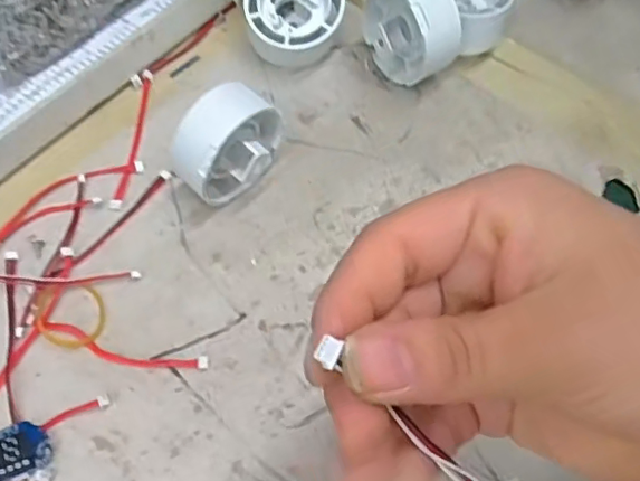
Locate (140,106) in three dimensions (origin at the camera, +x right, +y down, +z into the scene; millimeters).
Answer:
(-99, -73, 344)

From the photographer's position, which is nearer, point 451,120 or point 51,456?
point 51,456

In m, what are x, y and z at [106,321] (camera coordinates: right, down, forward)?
(-0.098, 0.037, 0.280)

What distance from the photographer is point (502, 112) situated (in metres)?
0.356

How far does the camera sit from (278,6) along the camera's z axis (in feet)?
1.190

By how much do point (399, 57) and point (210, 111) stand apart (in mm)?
129

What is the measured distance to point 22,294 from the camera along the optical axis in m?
0.280

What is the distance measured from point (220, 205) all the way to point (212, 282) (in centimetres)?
4.4

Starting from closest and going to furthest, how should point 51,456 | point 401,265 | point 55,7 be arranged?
point 401,265 < point 51,456 < point 55,7

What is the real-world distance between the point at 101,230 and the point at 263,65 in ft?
0.448

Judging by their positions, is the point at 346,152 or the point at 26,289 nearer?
the point at 26,289

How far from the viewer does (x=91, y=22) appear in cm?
32.6

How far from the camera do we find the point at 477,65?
0.375 m

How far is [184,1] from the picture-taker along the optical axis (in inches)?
14.00

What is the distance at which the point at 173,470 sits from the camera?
247 mm

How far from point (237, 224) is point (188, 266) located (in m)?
0.034

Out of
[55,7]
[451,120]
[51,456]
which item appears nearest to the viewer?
[51,456]

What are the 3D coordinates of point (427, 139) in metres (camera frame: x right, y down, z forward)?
(0.055, -0.053, 0.344)

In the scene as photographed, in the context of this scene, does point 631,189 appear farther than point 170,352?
Yes

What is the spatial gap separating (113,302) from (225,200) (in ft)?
0.243

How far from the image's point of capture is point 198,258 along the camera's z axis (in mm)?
298

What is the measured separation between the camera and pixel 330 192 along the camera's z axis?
0.322 meters

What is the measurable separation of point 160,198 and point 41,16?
10.5 cm
